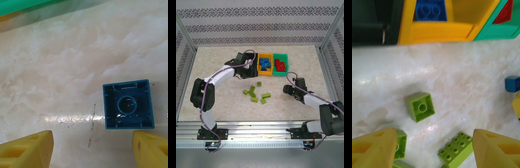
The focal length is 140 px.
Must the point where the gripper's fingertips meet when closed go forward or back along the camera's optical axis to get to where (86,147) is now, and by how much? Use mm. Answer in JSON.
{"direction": "forward", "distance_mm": 28}

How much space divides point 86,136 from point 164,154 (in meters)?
0.074

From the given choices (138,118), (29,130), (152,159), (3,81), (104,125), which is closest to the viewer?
(152,159)

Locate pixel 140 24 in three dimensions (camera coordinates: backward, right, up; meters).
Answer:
(-0.119, 0.050, 0.052)

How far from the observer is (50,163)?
132 mm

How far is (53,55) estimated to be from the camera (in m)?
0.153

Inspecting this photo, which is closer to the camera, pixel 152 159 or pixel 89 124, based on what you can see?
pixel 152 159

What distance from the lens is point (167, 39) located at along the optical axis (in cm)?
10.8

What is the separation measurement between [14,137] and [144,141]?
0.141 meters

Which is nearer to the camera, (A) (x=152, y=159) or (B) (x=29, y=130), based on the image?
(A) (x=152, y=159)

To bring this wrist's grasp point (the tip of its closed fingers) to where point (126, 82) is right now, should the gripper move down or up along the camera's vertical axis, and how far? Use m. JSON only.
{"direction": "up", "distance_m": 0.037}

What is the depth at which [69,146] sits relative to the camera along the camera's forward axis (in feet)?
0.417

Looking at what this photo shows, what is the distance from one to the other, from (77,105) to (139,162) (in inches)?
2.78

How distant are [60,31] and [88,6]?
0.040 m

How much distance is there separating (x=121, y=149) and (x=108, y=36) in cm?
10.1

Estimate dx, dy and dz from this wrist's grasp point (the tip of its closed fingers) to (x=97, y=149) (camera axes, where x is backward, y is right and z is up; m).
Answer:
(-0.024, 0.005, -0.019)

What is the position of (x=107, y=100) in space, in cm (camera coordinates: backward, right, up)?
(-9.8, 1.7, -1.2)

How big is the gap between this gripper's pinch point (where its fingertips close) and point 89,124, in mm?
30

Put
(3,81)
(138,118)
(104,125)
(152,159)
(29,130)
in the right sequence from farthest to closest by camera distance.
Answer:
(3,81) > (29,130) > (104,125) > (138,118) > (152,159)

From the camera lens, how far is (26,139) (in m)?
0.078

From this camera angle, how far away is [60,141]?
0.131 m

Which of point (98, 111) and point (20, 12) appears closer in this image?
point (98, 111)

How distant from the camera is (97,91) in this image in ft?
0.411

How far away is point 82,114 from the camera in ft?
0.418

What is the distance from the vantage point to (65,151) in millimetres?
128

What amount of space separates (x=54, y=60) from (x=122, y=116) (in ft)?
0.306

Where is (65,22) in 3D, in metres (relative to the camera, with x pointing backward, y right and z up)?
(-0.154, -0.021, 0.068)
